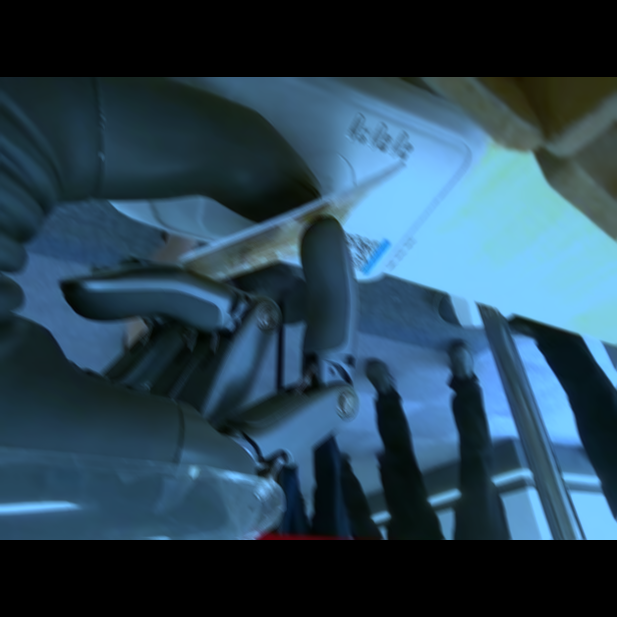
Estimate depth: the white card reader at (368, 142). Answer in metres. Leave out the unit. 0.14
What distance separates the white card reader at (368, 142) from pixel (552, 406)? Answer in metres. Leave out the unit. 2.97
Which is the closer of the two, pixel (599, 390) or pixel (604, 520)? pixel (599, 390)
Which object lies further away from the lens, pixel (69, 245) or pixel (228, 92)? pixel (69, 245)
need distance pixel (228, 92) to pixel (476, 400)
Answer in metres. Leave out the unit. 1.92
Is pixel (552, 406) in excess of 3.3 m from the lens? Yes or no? no
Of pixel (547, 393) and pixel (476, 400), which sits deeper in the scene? pixel (547, 393)
